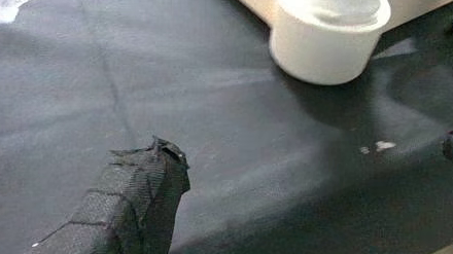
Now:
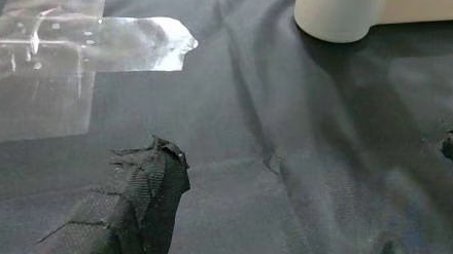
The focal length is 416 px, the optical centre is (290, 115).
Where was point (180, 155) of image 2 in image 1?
on the gripper
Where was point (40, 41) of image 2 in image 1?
out of view
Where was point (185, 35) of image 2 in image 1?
out of view
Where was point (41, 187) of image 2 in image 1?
out of view
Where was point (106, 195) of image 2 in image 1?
on the gripper
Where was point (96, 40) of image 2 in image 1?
out of view
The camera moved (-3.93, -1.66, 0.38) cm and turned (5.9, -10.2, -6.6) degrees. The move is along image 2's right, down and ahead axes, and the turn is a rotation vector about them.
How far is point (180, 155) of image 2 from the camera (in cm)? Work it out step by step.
Same point in image 1: it moves with the camera, so can't triangulate
Depth by eye ≈ 9.7 cm
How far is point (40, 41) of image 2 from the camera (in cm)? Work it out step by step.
Same point in image 1: out of view, so can't triangulate
Depth by eye ≈ 23.1 cm
